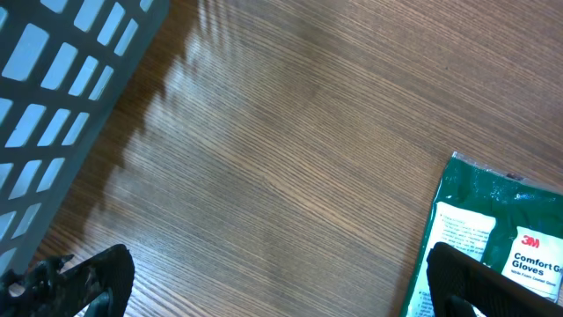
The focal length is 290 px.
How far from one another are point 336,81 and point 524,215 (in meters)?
0.204

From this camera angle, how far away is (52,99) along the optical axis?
6.33 inches

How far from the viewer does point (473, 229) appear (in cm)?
24.9

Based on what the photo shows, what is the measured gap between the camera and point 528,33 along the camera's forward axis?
0.843 ft

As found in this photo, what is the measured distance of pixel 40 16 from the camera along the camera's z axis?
128 millimetres

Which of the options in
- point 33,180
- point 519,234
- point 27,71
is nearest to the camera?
point 27,71

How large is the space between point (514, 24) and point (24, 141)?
38.4 cm

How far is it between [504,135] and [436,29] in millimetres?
114

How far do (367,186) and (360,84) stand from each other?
3.59 inches

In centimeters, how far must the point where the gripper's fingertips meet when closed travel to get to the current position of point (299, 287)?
17.8

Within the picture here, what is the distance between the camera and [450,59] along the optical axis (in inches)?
10.07

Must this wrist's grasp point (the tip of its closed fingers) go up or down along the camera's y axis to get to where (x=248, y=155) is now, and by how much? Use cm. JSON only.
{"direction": "up", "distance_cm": 3.7}

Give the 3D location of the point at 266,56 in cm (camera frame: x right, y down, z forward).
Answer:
(-1.5, -9.1, 25.3)

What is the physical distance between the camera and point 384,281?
0.835 ft

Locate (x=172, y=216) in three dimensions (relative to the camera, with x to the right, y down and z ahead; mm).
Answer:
(-97, 50, 252)

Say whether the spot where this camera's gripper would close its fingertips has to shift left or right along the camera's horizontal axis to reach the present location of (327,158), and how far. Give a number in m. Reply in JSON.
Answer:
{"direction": "right", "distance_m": 0.041}

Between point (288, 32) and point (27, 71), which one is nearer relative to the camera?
point (27, 71)

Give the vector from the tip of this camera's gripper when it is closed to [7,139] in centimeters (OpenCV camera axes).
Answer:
(-13.9, -4.4, 4.9)

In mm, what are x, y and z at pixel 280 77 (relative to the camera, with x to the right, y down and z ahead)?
(-2, -72, 253)

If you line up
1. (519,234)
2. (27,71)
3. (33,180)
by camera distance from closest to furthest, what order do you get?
(27,71)
(33,180)
(519,234)

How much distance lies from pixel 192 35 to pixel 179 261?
0.201 m

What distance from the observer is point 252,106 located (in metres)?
0.253

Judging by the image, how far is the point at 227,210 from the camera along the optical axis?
9.93 inches

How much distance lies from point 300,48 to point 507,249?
25.2 centimetres

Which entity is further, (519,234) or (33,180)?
(519,234)

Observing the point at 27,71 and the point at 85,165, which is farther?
the point at 85,165

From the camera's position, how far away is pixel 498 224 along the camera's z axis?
9.78 inches
